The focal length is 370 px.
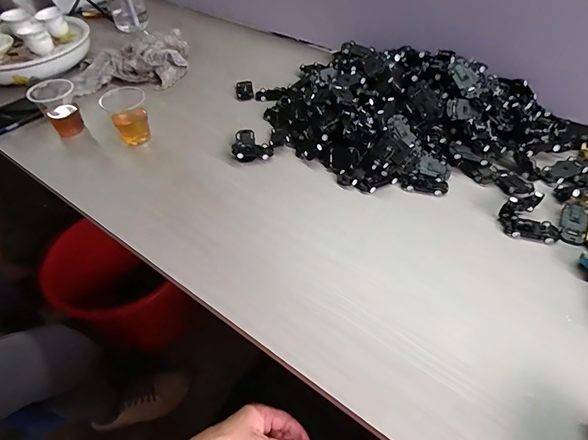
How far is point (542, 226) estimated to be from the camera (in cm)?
48.0

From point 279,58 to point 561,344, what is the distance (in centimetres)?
67.8

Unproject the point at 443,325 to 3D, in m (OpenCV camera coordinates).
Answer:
(0.177, 0.125, 0.439)

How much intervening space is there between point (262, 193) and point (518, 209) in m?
0.35

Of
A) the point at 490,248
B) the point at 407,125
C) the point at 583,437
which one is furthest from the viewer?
the point at 407,125

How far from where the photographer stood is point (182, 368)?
1.01m

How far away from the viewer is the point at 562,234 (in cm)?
47.3

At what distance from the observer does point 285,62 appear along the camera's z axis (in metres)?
0.77

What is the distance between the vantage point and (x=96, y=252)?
0.95 metres

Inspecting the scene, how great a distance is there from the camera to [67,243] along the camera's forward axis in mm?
922

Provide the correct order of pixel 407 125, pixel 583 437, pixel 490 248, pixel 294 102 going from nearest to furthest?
pixel 583 437, pixel 490 248, pixel 407 125, pixel 294 102

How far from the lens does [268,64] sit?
29.67 inches

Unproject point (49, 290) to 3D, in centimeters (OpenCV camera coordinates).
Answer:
(-59.2, 17.2, 90.4)

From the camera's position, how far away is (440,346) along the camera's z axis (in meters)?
0.43

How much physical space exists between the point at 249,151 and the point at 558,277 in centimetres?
43.9

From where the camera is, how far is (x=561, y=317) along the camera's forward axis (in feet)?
1.34

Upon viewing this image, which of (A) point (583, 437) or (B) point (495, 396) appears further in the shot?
(B) point (495, 396)

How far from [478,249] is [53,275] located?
929 mm

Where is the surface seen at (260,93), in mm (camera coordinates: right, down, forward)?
(-64, -241, 707)

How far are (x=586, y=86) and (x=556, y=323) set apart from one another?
1151 mm

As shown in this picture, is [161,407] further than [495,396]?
Yes

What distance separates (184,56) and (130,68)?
115 millimetres

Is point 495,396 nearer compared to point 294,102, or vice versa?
point 495,396
